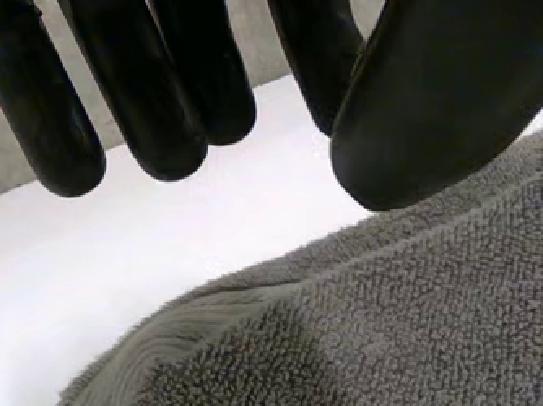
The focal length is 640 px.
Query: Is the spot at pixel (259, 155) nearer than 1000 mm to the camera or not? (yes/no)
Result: yes
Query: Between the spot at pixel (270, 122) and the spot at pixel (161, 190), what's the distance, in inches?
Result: The distance is about 4.7 in.
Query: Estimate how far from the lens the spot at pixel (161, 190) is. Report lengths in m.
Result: The camera is 0.491 m from the spot at pixel (161, 190).
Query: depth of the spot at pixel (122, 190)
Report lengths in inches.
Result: I'd estimate 20.0 in.
